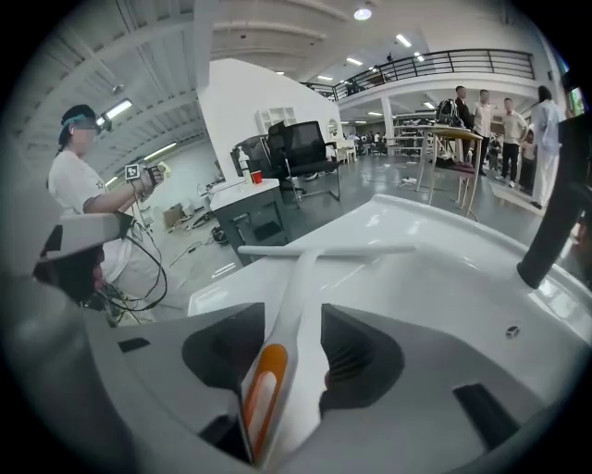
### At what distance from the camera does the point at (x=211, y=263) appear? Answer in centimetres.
about 164 centimetres

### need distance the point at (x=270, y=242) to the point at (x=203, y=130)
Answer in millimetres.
about 5100 millimetres

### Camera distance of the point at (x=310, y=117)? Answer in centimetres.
about 322 centimetres

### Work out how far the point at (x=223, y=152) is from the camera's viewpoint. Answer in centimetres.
about 228 centimetres

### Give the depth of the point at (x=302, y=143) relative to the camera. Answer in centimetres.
about 153 centimetres

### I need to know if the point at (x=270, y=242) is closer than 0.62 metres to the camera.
no

